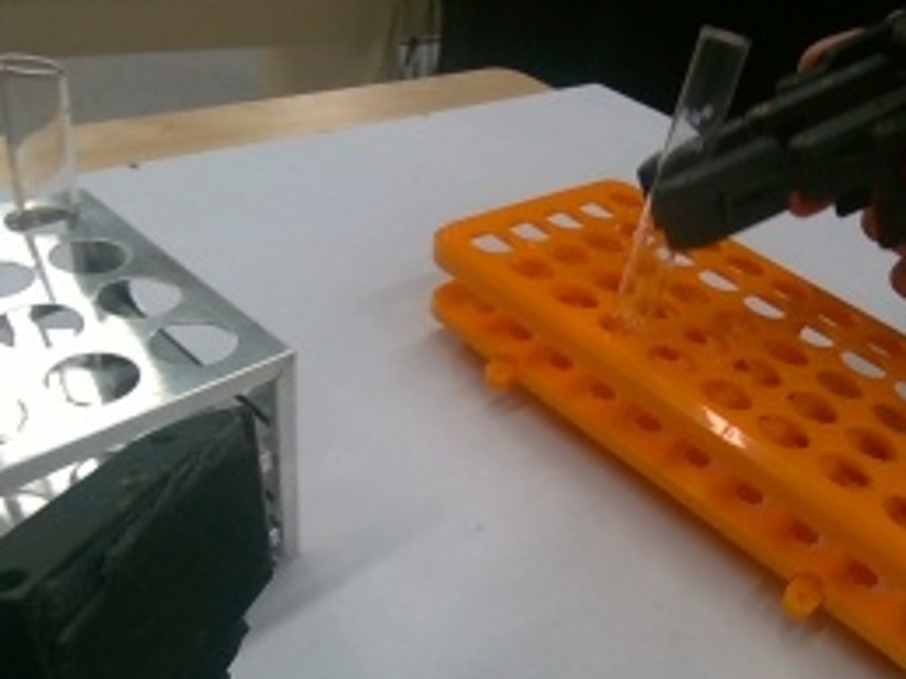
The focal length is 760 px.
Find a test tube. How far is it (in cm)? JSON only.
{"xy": [33, 78], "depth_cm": 18.5}
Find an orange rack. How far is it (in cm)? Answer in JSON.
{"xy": [820, 432], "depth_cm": 24.7}
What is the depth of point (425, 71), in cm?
185.2
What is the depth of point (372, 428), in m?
0.277
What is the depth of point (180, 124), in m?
0.478
